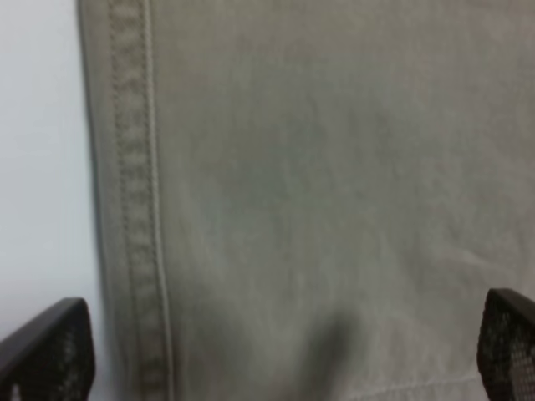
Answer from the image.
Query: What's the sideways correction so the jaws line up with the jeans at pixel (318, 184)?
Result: For the jeans at pixel (318, 184): 1.3 cm right.
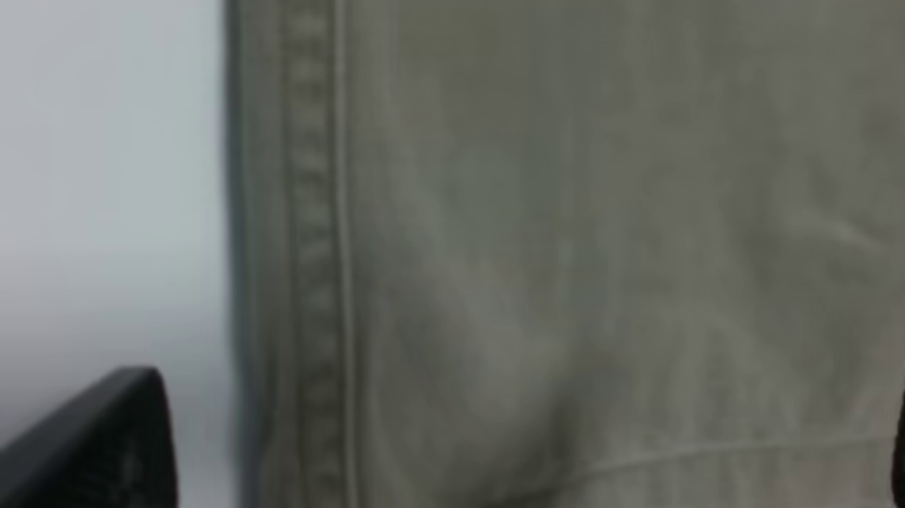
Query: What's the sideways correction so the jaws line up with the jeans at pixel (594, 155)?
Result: For the jeans at pixel (594, 155): 1.4 cm right.
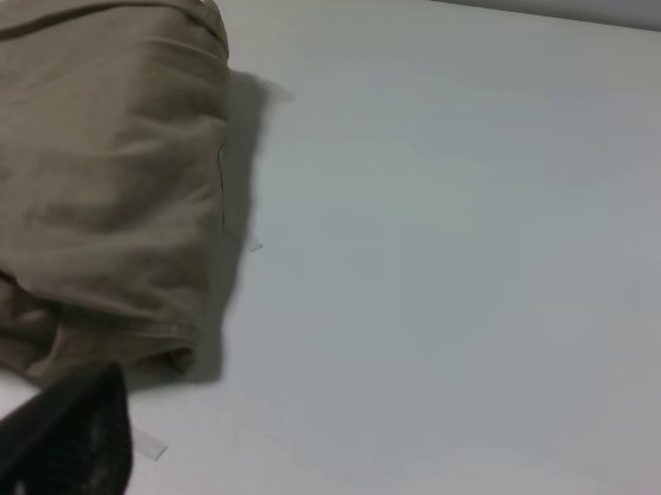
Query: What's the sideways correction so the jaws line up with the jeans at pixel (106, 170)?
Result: For the jeans at pixel (106, 170): 13.9 cm left.
